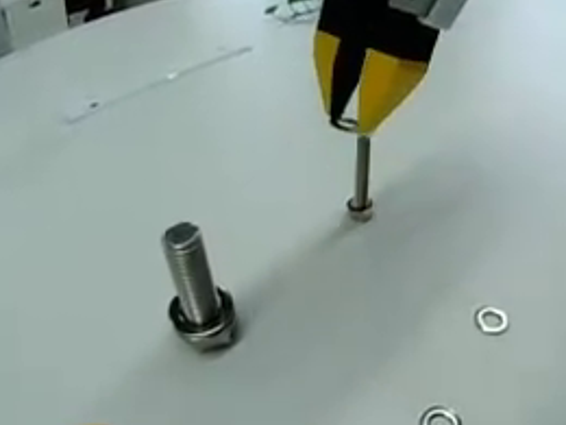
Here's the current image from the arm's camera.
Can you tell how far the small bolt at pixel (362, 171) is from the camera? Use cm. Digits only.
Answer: 29.8
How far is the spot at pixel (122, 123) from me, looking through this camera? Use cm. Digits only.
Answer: 47.8
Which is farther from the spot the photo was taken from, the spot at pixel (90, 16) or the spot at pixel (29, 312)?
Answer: spot at pixel (90, 16)
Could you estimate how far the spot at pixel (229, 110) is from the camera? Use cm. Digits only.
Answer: 48.3
